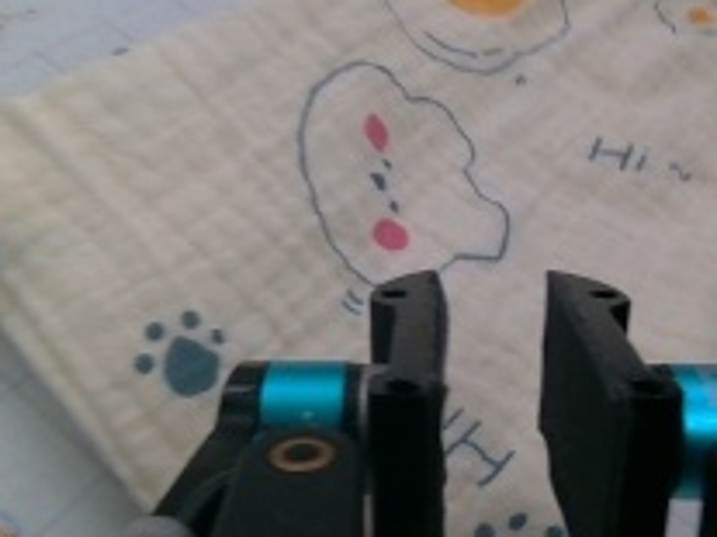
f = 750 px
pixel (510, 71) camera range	0.20 m
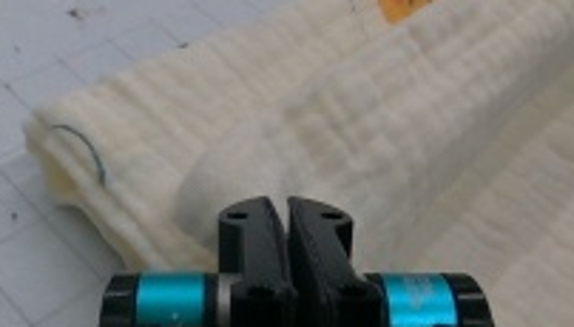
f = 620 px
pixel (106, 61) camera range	0.20 m
